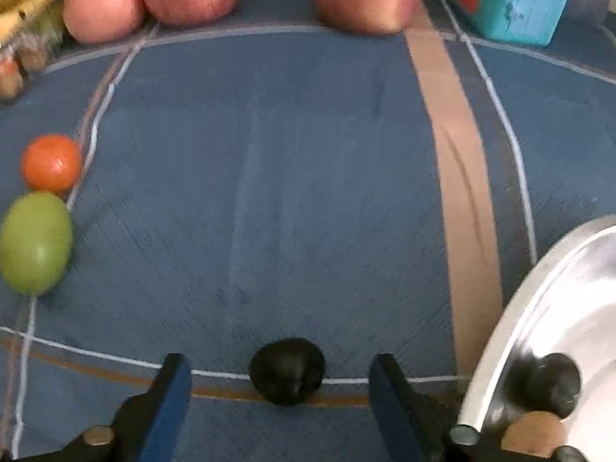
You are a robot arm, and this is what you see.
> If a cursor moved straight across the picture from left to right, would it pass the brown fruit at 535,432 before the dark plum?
no
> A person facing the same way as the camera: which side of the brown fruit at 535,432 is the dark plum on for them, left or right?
left
